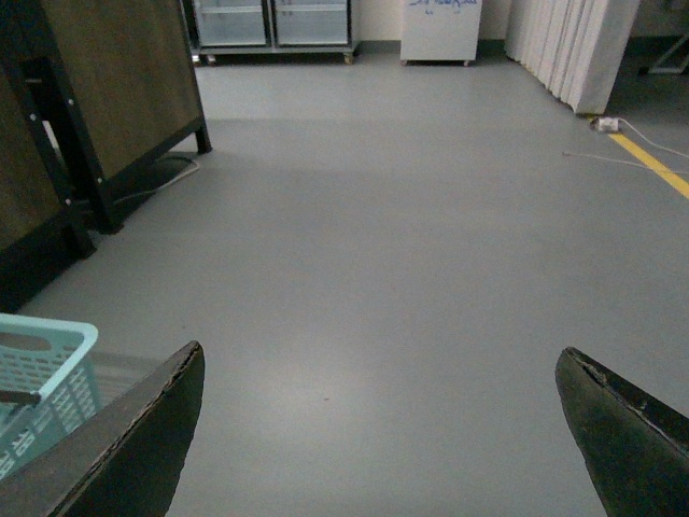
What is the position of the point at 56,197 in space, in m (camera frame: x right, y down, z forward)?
(-0.688, -0.158, 1.014)

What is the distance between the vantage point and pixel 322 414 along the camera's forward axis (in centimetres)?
70.8

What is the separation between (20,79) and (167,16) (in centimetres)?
64.4

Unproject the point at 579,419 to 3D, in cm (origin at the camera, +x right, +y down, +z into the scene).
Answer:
(5.0, 3.3, 9.0)

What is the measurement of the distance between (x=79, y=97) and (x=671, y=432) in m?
1.295

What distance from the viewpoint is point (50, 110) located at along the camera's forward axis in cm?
102.3

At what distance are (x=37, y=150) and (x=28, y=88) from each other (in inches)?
5.14

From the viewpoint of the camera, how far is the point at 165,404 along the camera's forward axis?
7.9 centimetres

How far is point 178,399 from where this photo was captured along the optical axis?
8.4cm

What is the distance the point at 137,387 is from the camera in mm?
78

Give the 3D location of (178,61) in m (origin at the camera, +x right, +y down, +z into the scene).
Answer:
(-0.579, -0.702, 1.480)

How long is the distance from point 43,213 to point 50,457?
113.7 centimetres

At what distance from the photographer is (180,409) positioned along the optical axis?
0.085 meters

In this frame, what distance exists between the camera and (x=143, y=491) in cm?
7.5

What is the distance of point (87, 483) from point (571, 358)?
0.308 ft

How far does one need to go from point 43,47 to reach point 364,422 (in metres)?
1.060

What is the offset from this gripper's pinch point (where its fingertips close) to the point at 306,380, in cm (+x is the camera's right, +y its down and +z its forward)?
(-7.7, 18.7, 66.6)

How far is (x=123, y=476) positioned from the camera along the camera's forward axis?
0.224ft

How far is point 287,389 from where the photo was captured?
2.464 feet
